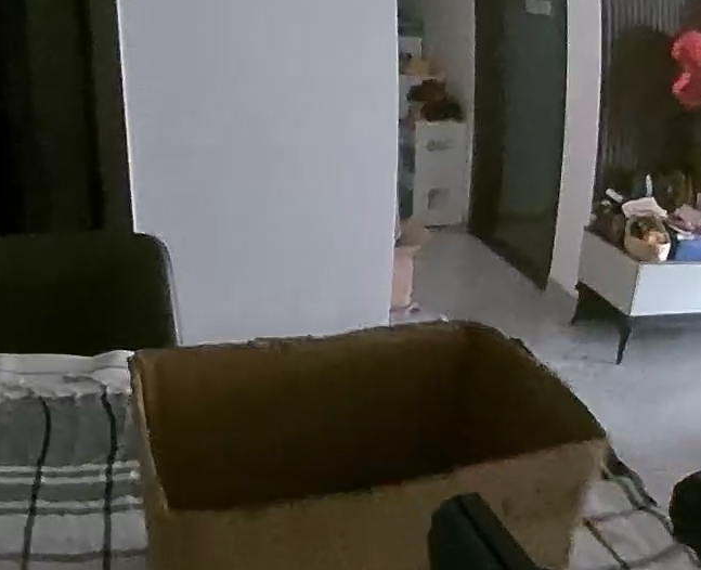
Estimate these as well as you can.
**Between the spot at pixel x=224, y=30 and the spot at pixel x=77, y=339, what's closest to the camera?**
The spot at pixel x=77, y=339.

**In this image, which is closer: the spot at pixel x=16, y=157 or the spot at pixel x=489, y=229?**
The spot at pixel x=16, y=157.

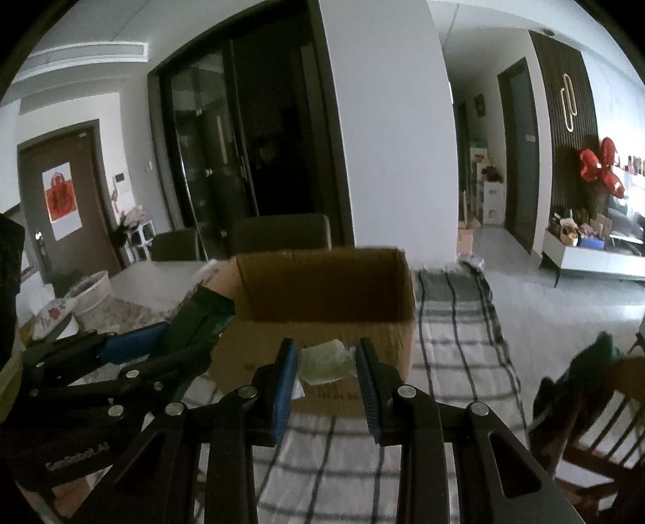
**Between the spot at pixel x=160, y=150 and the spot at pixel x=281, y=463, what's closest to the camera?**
The spot at pixel x=281, y=463.

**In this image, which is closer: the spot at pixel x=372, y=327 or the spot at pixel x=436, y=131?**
The spot at pixel x=372, y=327.

